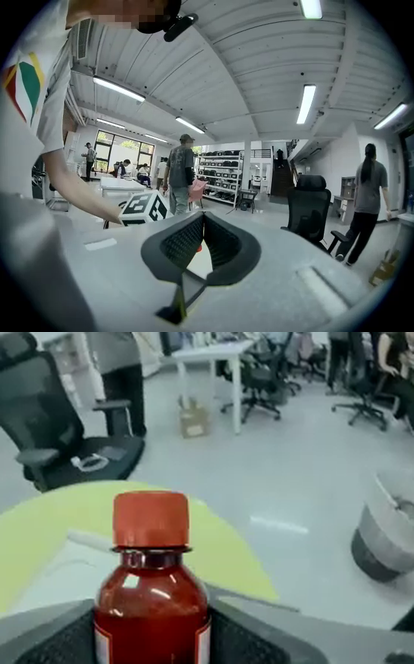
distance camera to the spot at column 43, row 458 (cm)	63
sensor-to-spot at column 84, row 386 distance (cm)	296
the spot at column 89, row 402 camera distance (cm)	308
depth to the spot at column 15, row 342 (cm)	67
